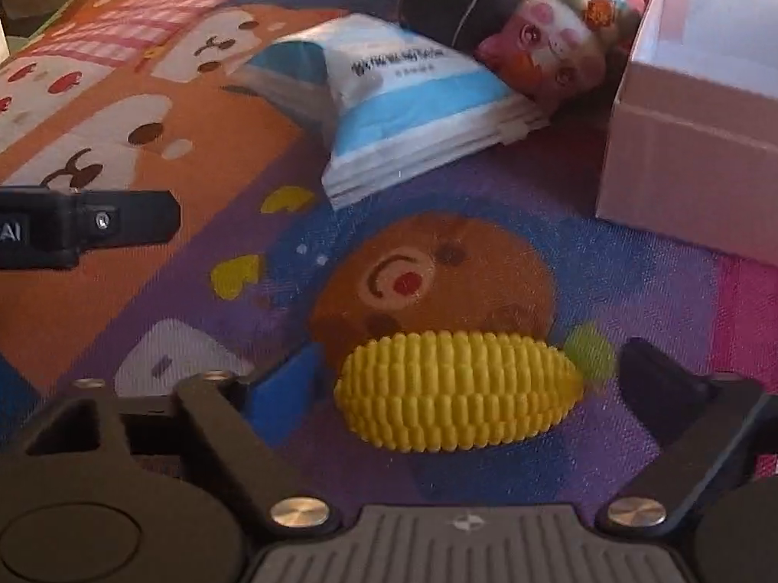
Prompt: Sorting objects by depth in ascending order, with depth measured from the camera, which comes last, the yellow toy corn cob or the pink-faced cat figurine?
Response: the pink-faced cat figurine

Prompt: With y measured upward from the image's bottom edge, is the y of the yellow toy corn cob greater than the y of the pink-faced cat figurine?
Response: no

Prompt: Splitting the picture with one vertical line so the yellow toy corn cob and the pink-faced cat figurine land on different sides, which side gets the pink-faced cat figurine: left or right?
Response: right

Prompt: Which way would a fan aimed from the pink-faced cat figurine at the yellow toy corn cob push the air, left or right as seen by the camera?
Response: left

Prompt: Which of the pink-faced cat figurine or the yellow toy corn cob could the wrist camera touch with a longer straight move?
Response: the pink-faced cat figurine

